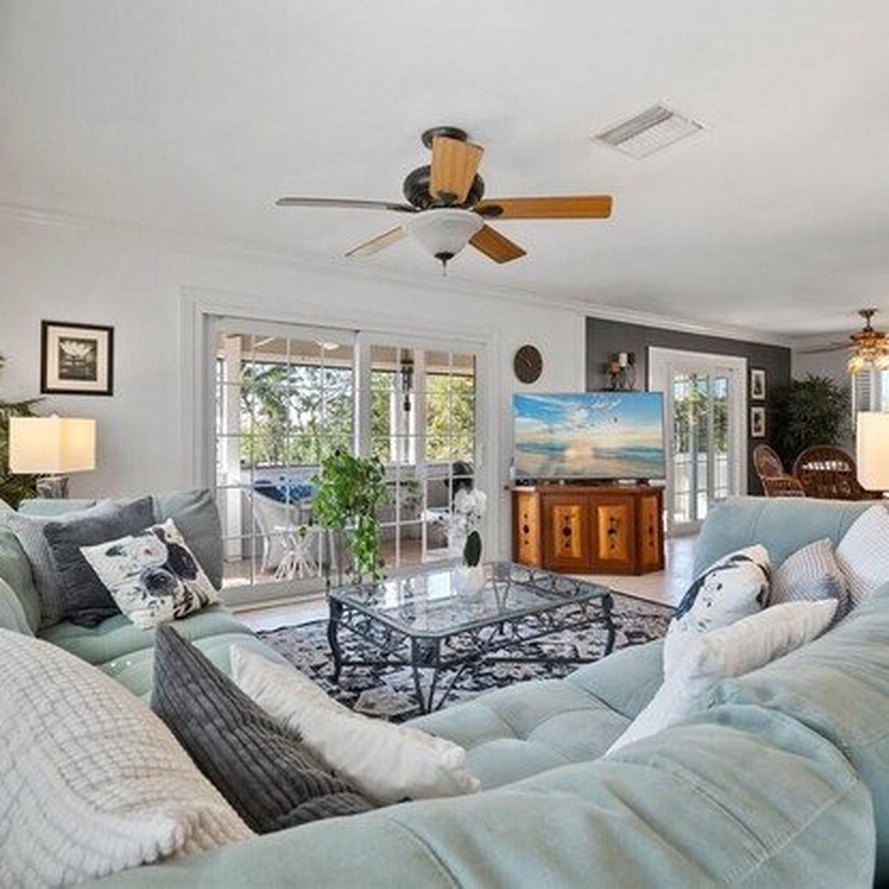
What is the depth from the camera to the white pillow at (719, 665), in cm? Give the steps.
Edges: (607, 751), (838, 610)
Real size across the line of sight ≈ 43.7 cm
Size in the image = √((838 − 607)² + (751 − 610)²) = 271 px
Focal length ≈ 620 px
Distance from the camera = focal length × real size ÷ size in the image = 620 × 43.7 ÷ 271 = 100.0 cm
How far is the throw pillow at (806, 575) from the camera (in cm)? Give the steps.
Edges: (835, 546), (835, 620)
Real size across the line of sight ≈ 18.4 cm
Size in the image = 620 − 546 = 74 px
Distance from the camera = focal length × real size ÷ size in the image = 620 × 18.4 ÷ 74 = 154.2 cm
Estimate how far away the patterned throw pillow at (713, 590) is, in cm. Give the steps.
Edges: (670, 619), (771, 575)
Real size across the line of sight ≈ 27.0 cm
Size in the image = √((771 − 670)² + (619 − 575)²) = 110 px
Distance from the camera = focal length × real size ÷ size in the image = 620 × 27.0 ÷ 110 = 152.2 cm
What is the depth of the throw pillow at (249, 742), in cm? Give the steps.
Edges: (157, 628), (367, 811)
Real size across the line of sight ≈ 31.8 cm
Size in the image = √((367 − 157)² + (811 − 628)²) = 279 px
Distance from the camera = focal length × real size ÷ size in the image = 620 × 31.8 ÷ 279 = 70.7 cm
